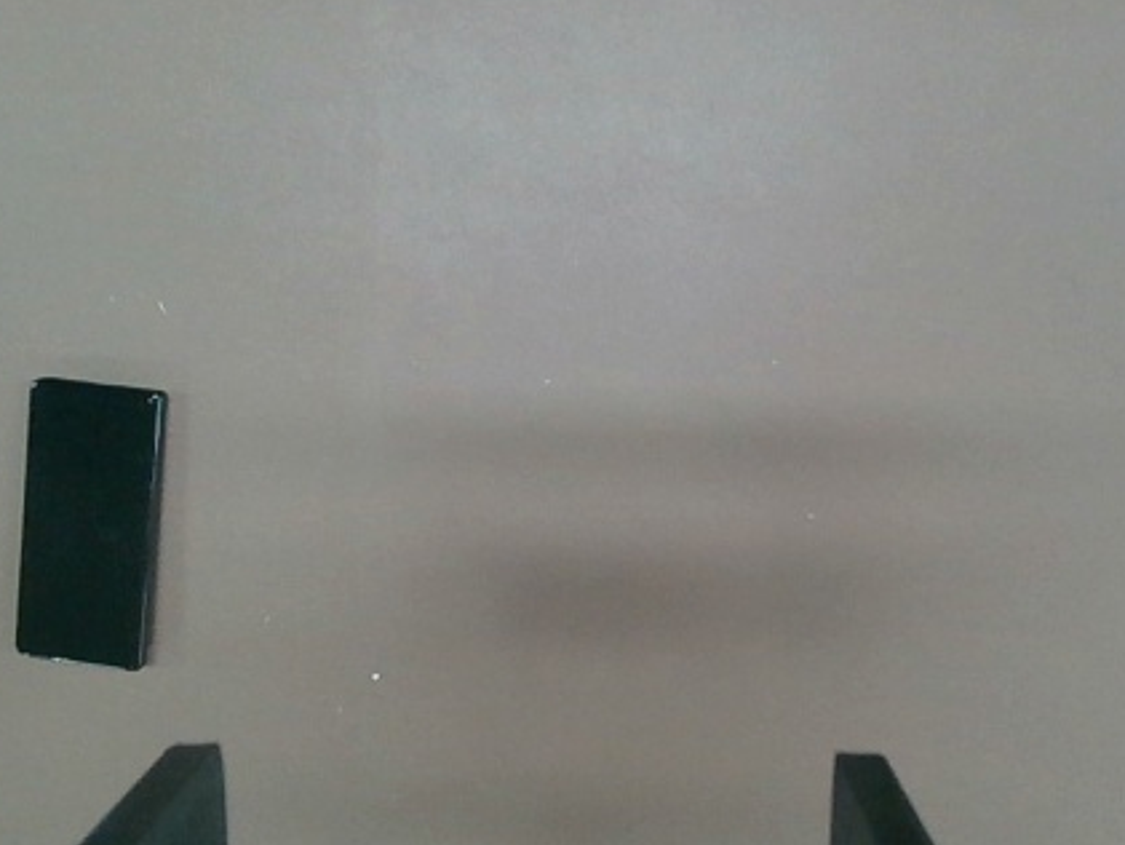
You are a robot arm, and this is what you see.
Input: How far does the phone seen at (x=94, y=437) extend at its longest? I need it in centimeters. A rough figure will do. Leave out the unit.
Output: 15
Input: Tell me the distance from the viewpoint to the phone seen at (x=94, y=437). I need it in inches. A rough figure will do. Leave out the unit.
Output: 22
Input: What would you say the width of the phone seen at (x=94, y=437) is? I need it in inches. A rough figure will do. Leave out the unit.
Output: 3
